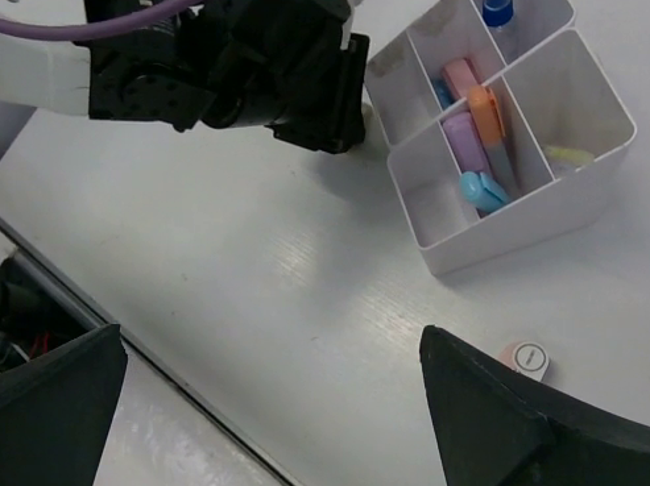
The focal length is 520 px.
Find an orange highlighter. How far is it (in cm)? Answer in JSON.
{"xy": [483, 103], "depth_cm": 36.2}
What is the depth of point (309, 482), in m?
0.445
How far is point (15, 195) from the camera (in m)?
0.699
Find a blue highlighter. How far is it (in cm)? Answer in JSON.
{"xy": [483, 192], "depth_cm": 34.8}
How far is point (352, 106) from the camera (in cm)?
43.9
